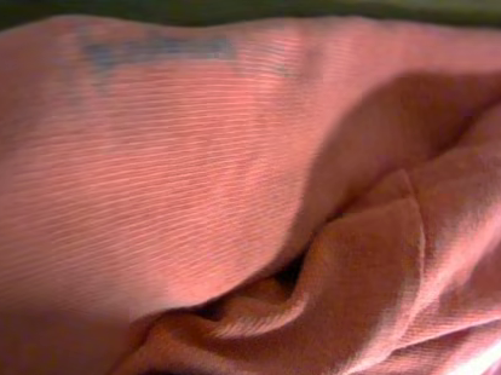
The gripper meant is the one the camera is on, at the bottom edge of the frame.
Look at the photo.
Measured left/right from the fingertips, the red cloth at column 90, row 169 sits 0.020 metres to the left.
